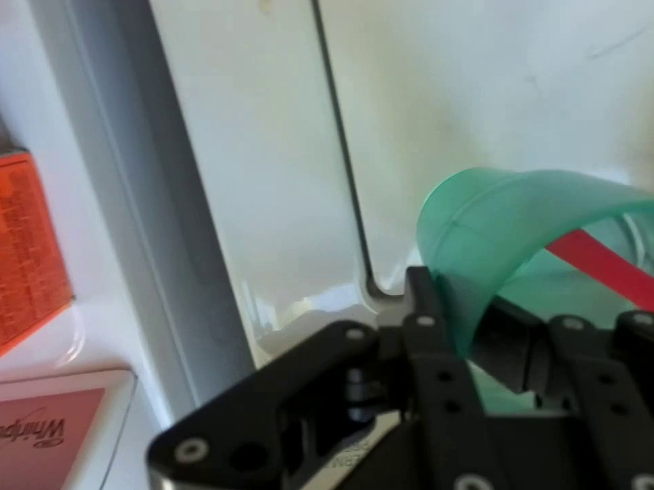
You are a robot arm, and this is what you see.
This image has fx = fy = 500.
How far back from the lens is the surface at column 625, row 42?
approx. 24.5 cm
The surface at column 346, row 306 is further than the surface at column 278, row 399 by how much?
approx. 21.6 cm
From where this photo was taken, how far away is the surface at column 135, row 416?
approx. 33.5 cm
What's the z-distance of the surface at column 472, row 158 from the camera?
approx. 27.5 cm
Tell me how far into the scene the surface at column 123, row 107 sits, measured from the camera.
approx. 33.7 cm
What's the depth of the surface at column 33, row 176 in this frame?
approx. 29.9 cm
dist the surface at column 625, row 42 to the surface at column 472, row 158?
approx. 9.2 cm
How much is the distance from the surface at column 33, row 176 to the surface at column 123, row 107?
approx. 7.4 cm
